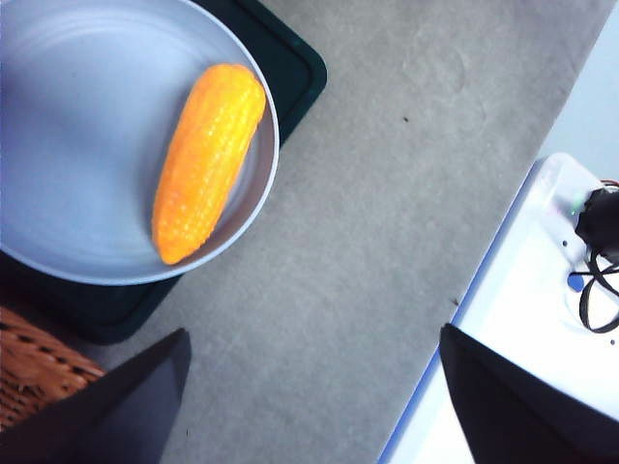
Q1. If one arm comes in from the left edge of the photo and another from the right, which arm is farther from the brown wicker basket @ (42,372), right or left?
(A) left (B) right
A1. B

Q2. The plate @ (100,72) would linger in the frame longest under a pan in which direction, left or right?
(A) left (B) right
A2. A

